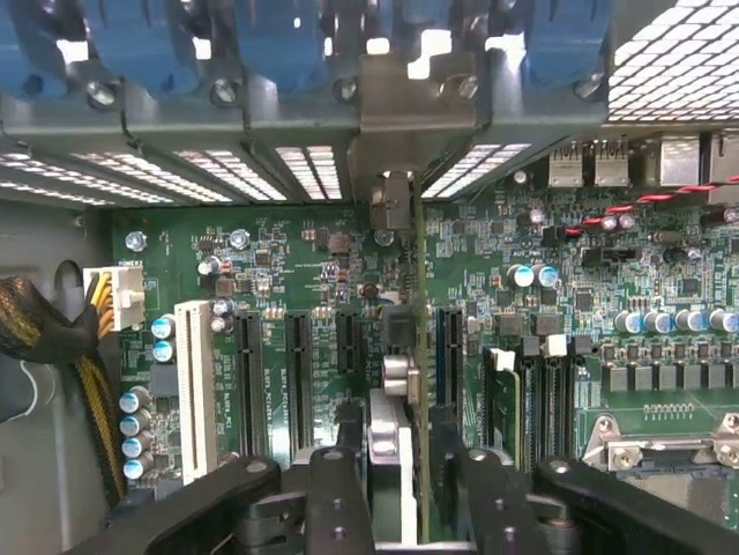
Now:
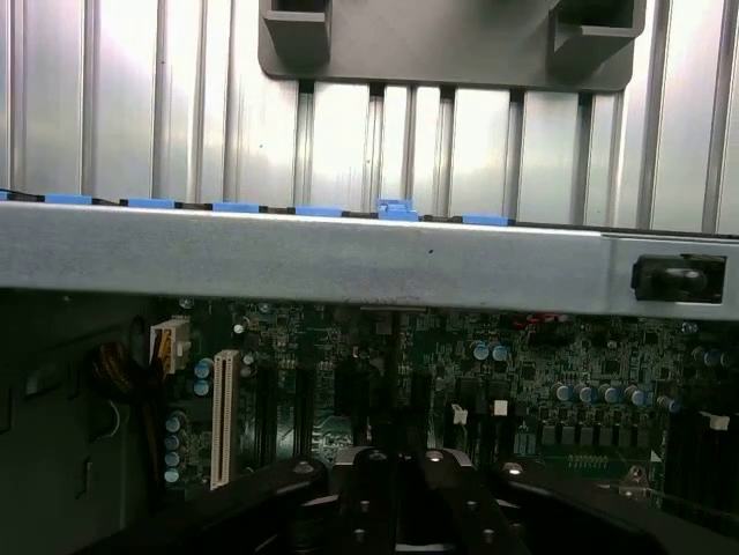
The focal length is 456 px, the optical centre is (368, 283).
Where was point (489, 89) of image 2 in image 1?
out of view
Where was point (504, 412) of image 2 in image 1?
[561, 350]
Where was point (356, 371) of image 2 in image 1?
[362, 316]
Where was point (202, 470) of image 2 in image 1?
[174, 460]
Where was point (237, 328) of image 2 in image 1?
[202, 268]
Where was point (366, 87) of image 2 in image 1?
out of view
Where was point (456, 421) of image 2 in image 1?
[501, 367]
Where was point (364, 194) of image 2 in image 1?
hidden
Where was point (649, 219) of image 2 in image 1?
hidden
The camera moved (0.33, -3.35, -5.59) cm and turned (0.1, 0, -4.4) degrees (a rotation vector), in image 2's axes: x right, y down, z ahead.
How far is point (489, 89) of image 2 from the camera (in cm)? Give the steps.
Same point in image 1: out of view, so can't triangulate
Depth ≈ 25.7 cm
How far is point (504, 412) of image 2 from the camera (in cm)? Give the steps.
Same point in image 1: (561, 350)
Lens distortion: small
Corrected for the turn = (561, 350) rotated by (-0.1, 0, 4.4) degrees = (555, 365)
Shift in x = 555 - 504 = 51 px
Pixels from centre = 555 - 368 = 187 px
Depth = (focal length × move right - pixels from centre × move ahead) / shift = (456 × 0.33 - 187 × (-5.59)) / 51 = (150.48 - (-1045.33)) / 51 = 1195.81 / 51 = 23.4 cm
